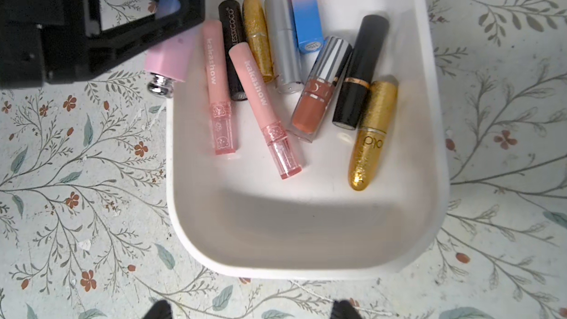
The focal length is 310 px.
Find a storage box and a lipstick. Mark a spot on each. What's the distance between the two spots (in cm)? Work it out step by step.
Storage box: pixel (258, 226), depth ≈ 25.0 cm
Lipstick: pixel (246, 65), depth ≈ 24.3 cm
Difference across the image ≈ 12.0 cm
Depth difference = 25.0 - 24.3 = 0.7 cm
Total distance = sqrt(difference across the image^2 + depth difference^2) = sqrt(12.0^2 + 0.7^2) = 12.0 cm
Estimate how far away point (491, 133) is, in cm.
21.7
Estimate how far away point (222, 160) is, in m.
0.266
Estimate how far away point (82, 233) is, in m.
0.300
